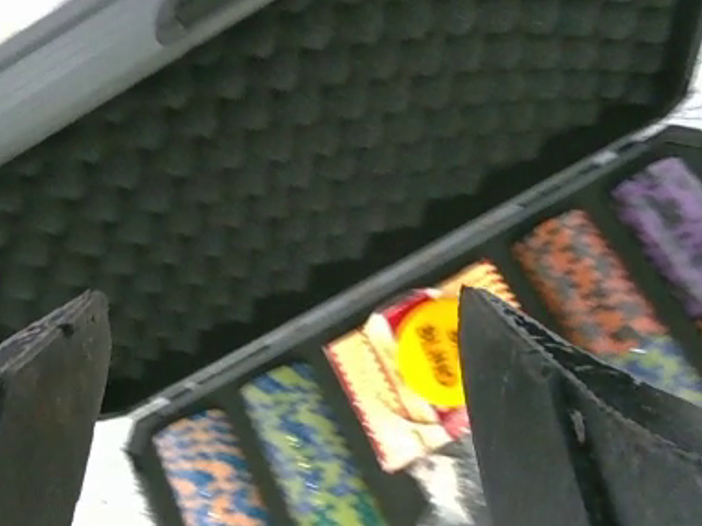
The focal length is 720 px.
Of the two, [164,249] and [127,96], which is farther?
[164,249]

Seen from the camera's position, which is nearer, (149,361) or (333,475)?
(333,475)

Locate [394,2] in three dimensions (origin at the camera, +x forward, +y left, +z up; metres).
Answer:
(0.232, -0.014, 0.085)

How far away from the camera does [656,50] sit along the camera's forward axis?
0.317 m

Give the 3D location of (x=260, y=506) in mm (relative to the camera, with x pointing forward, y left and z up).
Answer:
(352, 44, -117)

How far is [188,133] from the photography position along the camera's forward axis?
0.790ft

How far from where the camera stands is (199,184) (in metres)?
0.268

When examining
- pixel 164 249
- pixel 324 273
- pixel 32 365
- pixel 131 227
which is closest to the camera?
pixel 32 365

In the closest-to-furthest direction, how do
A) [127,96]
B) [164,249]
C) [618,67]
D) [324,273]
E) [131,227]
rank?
[127,96] < [131,227] < [164,249] < [618,67] < [324,273]

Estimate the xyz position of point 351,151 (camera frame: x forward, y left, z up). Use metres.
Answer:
(0.295, 0.000, 0.046)

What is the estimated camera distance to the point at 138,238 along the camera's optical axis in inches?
11.01

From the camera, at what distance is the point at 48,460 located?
10.9 centimetres

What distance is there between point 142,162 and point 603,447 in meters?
0.194

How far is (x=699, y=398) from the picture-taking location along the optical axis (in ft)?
1.046

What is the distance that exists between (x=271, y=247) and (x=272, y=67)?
11.2 centimetres

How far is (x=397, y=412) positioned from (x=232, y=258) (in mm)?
106

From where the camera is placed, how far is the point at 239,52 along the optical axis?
218 mm

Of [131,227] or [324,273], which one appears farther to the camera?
[324,273]

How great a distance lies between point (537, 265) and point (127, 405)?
0.714ft

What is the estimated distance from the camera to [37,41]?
19.5 cm

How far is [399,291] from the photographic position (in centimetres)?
36.5

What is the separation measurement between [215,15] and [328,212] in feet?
0.496

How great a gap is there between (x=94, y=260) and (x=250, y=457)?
13.8 centimetres
